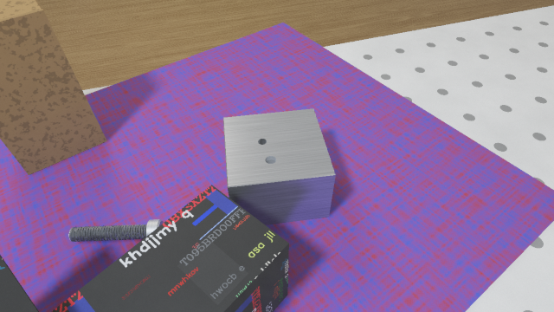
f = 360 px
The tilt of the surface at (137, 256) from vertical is 90°.
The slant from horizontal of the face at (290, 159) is 0°.
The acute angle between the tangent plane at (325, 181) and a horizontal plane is 90°.
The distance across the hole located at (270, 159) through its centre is 0.7 cm.
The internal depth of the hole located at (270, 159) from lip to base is 0.3 cm.
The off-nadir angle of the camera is 43°.
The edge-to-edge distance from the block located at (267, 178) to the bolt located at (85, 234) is 4.7 cm.
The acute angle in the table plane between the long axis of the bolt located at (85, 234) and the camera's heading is 89°.
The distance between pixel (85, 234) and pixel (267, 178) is 12.5 cm.
